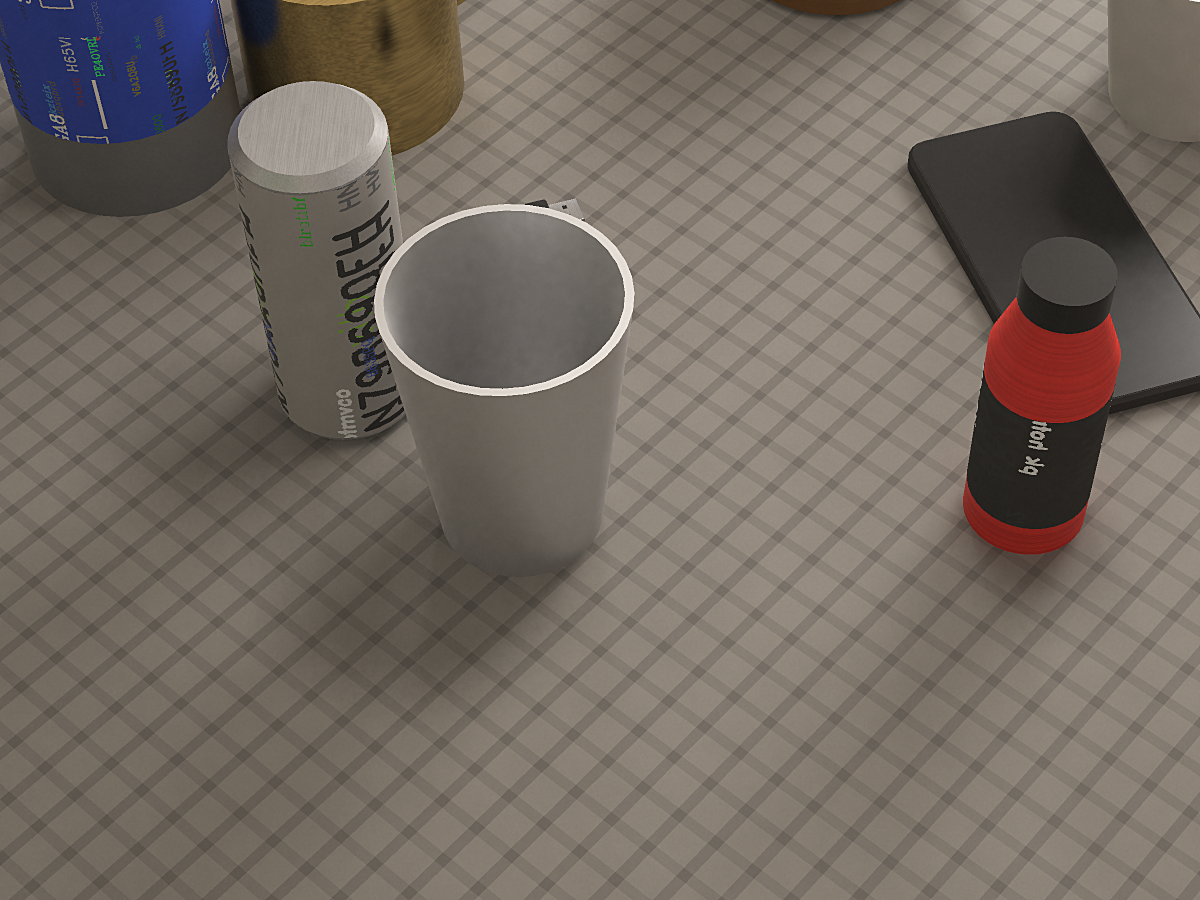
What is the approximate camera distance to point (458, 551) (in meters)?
0.81

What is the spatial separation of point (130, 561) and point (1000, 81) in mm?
411

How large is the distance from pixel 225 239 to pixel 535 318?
178 millimetres

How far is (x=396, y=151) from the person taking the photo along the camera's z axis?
3.098ft

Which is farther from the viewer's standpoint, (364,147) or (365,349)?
(365,349)

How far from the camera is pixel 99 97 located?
877 millimetres

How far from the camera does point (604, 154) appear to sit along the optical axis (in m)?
0.94

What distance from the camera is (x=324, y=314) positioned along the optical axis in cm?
79.3

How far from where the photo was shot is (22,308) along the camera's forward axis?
0.90 meters

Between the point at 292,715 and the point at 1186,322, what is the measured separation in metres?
0.36

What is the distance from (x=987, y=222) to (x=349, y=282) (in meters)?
0.27

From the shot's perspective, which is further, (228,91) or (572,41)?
(572,41)

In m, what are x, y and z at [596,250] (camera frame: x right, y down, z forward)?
(-0.001, -0.065, 0.759)

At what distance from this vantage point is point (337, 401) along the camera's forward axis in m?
0.83

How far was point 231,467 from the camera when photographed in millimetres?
845

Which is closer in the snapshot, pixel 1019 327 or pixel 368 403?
pixel 1019 327

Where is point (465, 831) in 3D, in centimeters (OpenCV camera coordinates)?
(-4.3, 12.3, 74.7)
